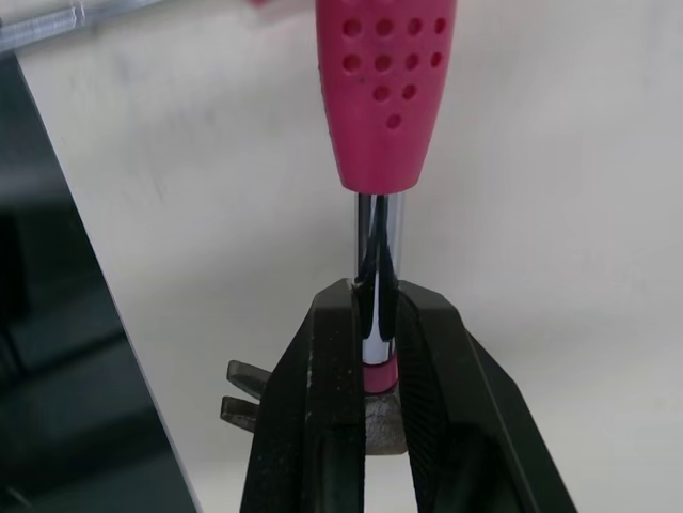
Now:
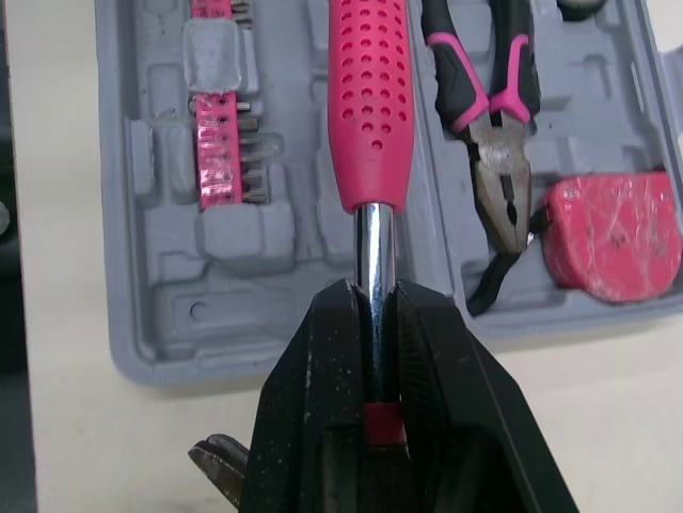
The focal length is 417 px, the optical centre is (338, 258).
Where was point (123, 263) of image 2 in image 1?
out of view
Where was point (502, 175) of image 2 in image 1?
out of view
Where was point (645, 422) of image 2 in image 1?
out of view
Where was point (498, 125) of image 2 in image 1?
out of view
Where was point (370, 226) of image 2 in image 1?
moved
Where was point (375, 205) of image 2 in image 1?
moved
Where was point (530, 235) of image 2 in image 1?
out of view
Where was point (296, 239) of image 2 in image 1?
out of view
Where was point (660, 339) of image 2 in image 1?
out of view
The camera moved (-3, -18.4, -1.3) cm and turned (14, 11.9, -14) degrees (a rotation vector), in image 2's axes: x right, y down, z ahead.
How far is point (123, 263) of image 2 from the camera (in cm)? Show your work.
In image 1: out of view, so can't triangulate
Depth by eye ≈ 14.6 cm
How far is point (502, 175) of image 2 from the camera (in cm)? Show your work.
In image 1: out of view, so can't triangulate
Depth by eye ≈ 17.8 cm
